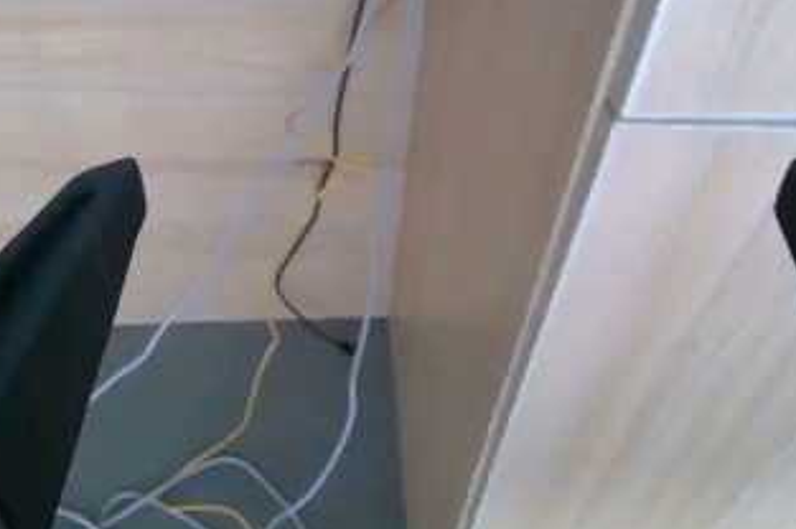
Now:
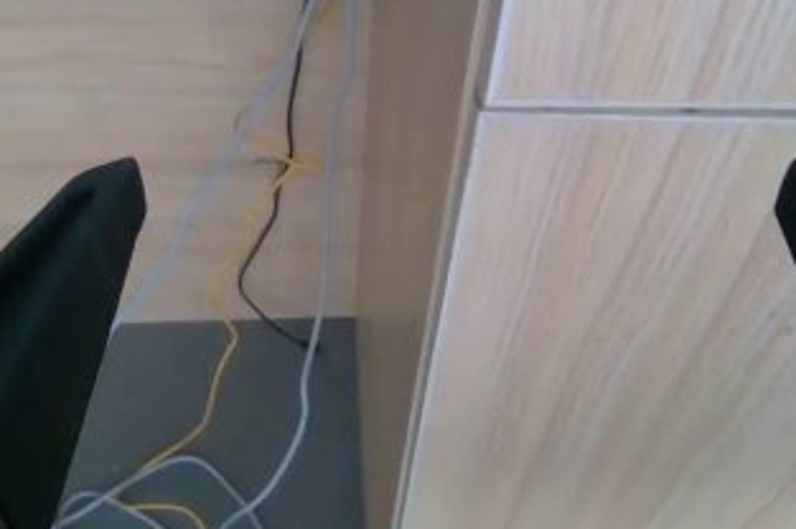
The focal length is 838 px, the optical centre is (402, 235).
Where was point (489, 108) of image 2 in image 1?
[624, 119]
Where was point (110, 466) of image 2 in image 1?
[151, 467]
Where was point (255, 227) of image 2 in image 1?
[297, 228]
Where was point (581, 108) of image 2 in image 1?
[711, 119]
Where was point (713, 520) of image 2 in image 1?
[775, 521]
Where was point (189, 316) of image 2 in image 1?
[225, 317]
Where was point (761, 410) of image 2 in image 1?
out of view
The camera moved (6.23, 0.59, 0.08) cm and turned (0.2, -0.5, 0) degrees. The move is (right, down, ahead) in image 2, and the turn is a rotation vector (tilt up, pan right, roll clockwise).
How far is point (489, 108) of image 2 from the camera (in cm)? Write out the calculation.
In image 1: (624, 119)
Lens distortion: small
Corrected for the turn = (624, 119) rotated by (-0.2, 0.5, 0) degrees = (632, 122)
Shift in x = 632 − 489 = 143 px
Pixels from centre = 632 − 402 = 230 px
Depth = (focal length × move right − pixels from centre × move ahead) / shift = (838 × 6.23 − 230 × 0.08) / 143 = (5220.74 − 18.4) / 143 = 5202.34 / 143 = 36.4 cm
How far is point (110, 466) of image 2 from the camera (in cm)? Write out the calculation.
In image 1: (151, 467)
Lens distortion: small
Corrected for the turn = (151, 467) rotated by (-0.2, 0.5, 0) degrees = (159, 470)
Shift in x = 159 − 110 = 49 px
Pixels from centre = 159 − 402 = -243 px
Depth = (focal length × move right − pixels from centre × move ahead) / shift = (838 × 6.23 − (-243) × 0.08) / 49 = (5220.74 − (-19.44)) / 49 = 5240.18 / 49 = 106.9 cm
